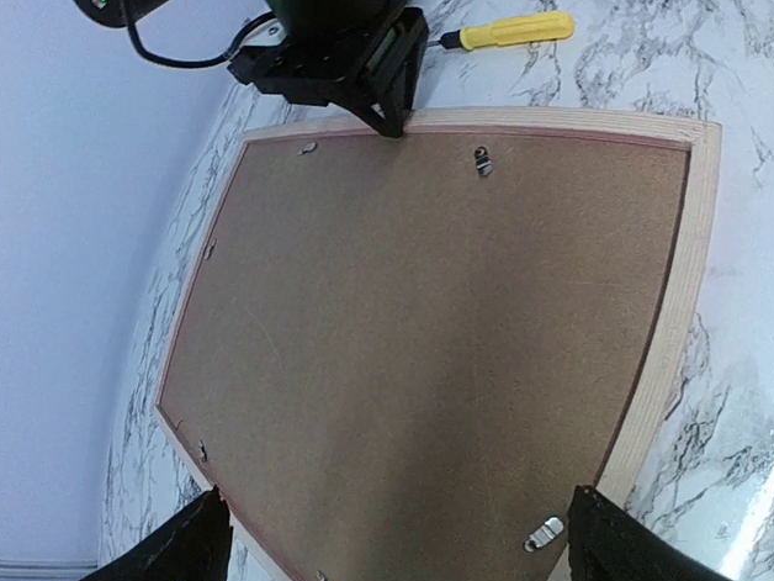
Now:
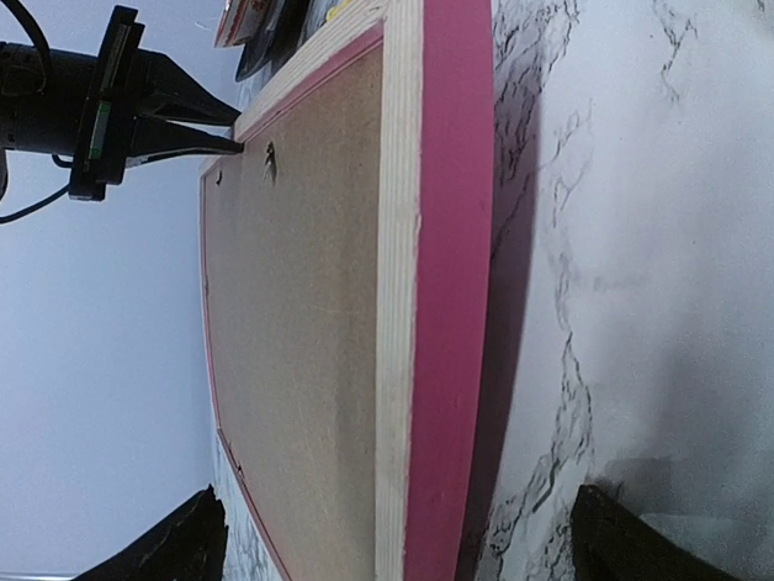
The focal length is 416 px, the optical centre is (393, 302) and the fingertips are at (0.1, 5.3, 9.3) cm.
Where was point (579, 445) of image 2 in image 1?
[701, 366]
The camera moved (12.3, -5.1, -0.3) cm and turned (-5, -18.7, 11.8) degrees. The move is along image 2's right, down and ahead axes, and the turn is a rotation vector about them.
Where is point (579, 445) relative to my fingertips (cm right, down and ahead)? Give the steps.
In image 1: (701, 366)
Lens distortion: too large to triangulate
Depth by eye: about 9.6 cm
Right of the camera: about 4.8 cm
Down from the camera: about 3.7 cm
From the fingertips = (right, down, depth) - fingertips = (4.8, 3.7, 9.6) - (0.1, 5.3, 9.3) = (4.7, -1.6, 0.3) cm
Between the fingers? maybe
